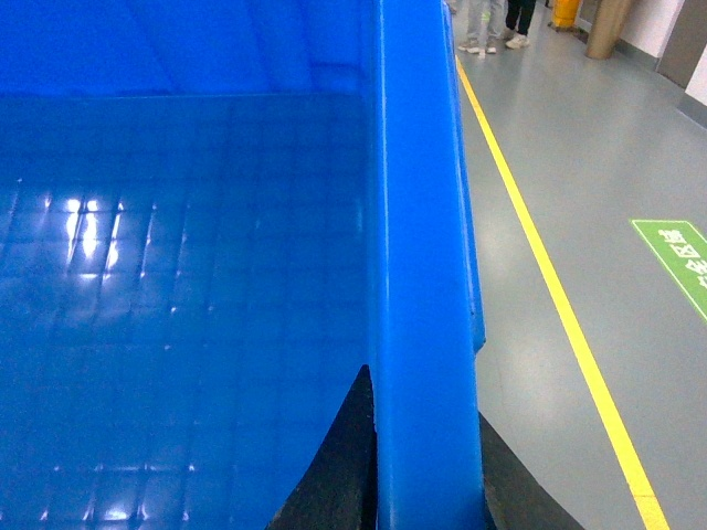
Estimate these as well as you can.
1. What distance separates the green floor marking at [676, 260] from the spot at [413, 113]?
Approximately 225.9 cm
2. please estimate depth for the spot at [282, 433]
Approximately 21.6 cm
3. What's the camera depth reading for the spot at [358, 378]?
Approximately 8.3 cm
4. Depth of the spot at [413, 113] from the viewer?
Approximately 8.7 cm
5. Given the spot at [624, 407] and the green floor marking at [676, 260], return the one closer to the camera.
The spot at [624, 407]
